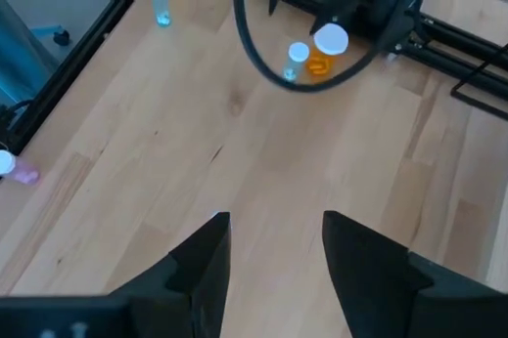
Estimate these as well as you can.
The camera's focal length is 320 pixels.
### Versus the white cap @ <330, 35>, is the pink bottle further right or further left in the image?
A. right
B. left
B.

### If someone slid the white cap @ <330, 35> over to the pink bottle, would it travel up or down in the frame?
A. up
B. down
B.

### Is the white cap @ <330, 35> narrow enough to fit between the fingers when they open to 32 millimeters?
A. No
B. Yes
A.

